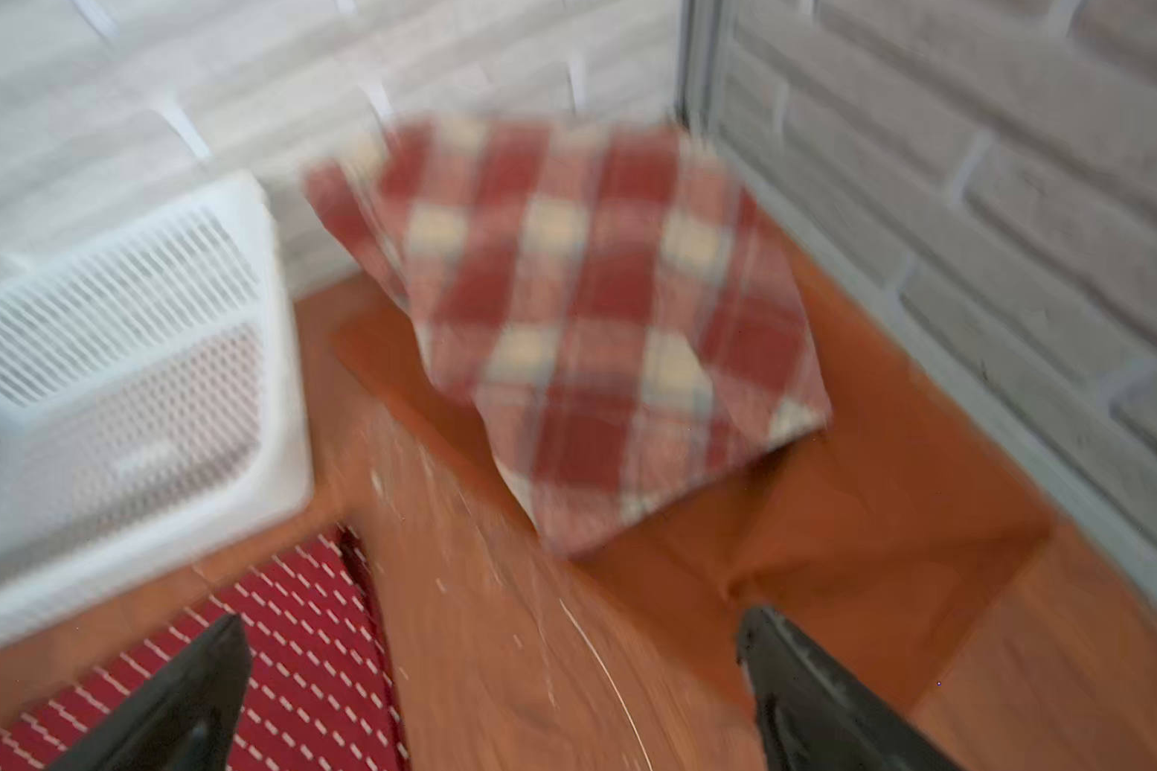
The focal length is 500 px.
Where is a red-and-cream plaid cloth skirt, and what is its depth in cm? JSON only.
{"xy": [582, 305], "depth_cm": 32.2}
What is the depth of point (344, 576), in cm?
31.1
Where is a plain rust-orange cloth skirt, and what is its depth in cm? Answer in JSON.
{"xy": [855, 530], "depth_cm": 26.5}
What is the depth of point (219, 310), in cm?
42.4
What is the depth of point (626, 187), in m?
0.361
